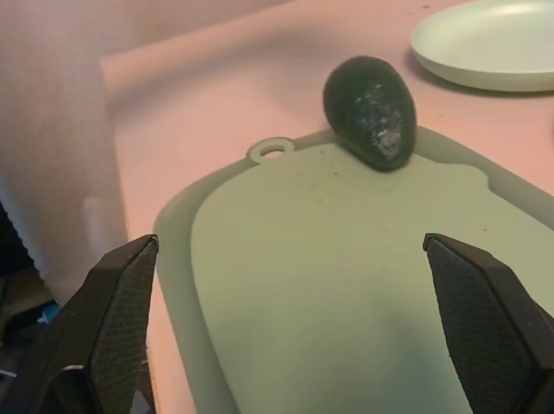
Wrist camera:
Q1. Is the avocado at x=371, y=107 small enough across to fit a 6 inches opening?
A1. Yes.

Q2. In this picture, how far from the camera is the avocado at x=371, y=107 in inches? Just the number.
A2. 12.0

